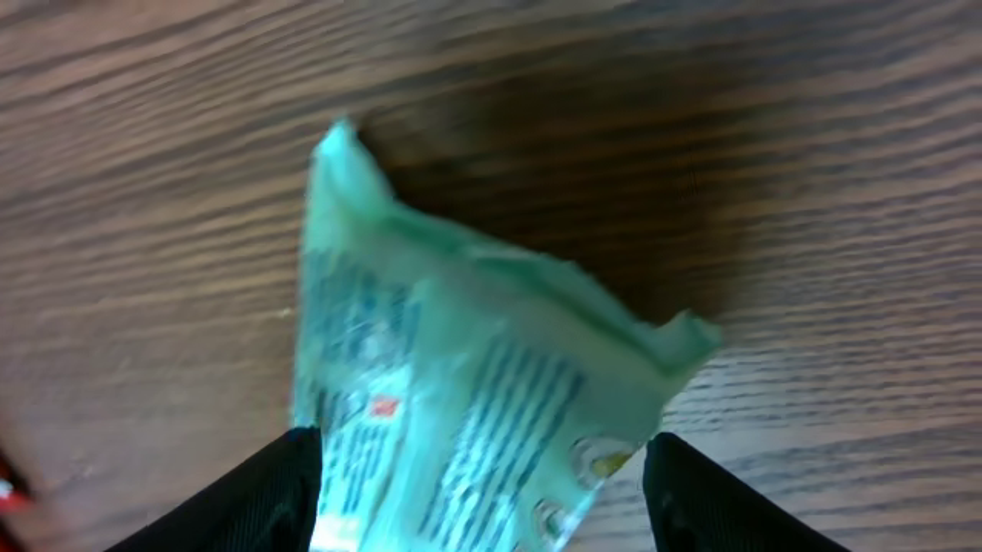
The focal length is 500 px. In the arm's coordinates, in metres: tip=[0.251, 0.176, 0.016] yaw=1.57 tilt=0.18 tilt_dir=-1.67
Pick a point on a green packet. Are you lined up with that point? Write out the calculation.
Green packet: at (485, 385)
Going straight down, the gripper lands at: (485, 454)
Error right in the picture ≈ 0.000 m
Error up in the picture ≈ 0.015 m
Picture right, in the arm's axes = (cos(yaw), sin(yaw)) = (cos(1.57), sin(1.57)) = (0.001, 1.000)
Picture up, in the arm's axes = (-sin(yaw), cos(yaw)) = (-1.000, 0.001)
Move = error right × picture right + error up × picture up = 0.000 × (0.001, 1.000) + 0.015 × (-1.000, 0.001) = (-0.015, 0.000) m
Goal = tip + move = (0.251, 0.176) + (-0.015, 0.000) = (0.236, 0.176) m
Length of the move = √((-0.015)² + 0.000²) = 0.015 m
Lined up (within 0.02 m)? 0.015 < 0.02, so yes
